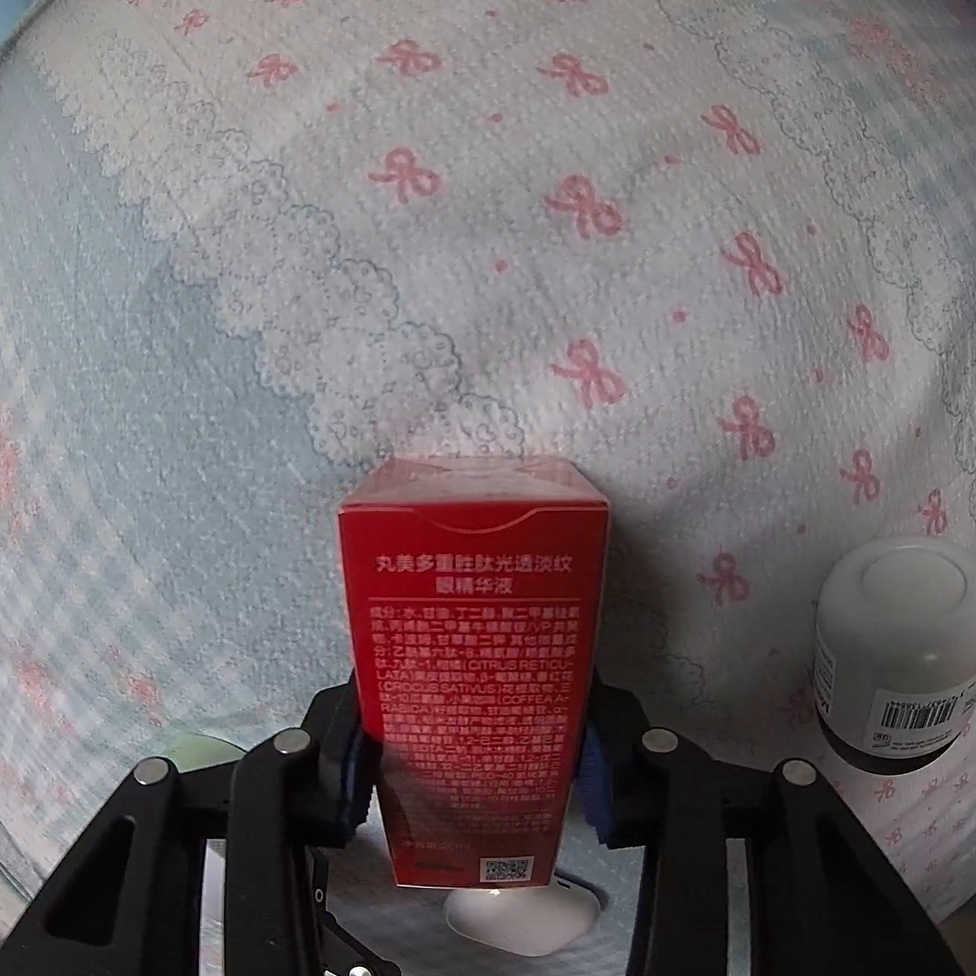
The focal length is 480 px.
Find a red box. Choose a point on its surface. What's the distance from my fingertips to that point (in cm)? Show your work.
Where the fingertips would meet: at (475, 660), depth ≈ 12.9 cm
Red box: at (471, 562), depth ≈ 7.1 cm
Ahead = object depth - fingertip depth = 7.1 - 12.9 = -5.8 cm
Right of the fingertips ≈ -0.1 cm
Down from the fingertips ≈ -3.1 cm
Straight-line distance = √(ahead² + right² + down²) = √((-5.8)² + (-0.1)² + (-3.1)²) = 6.6 cm
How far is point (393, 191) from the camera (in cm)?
8.7
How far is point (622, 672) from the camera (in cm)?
11.9
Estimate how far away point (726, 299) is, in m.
0.09
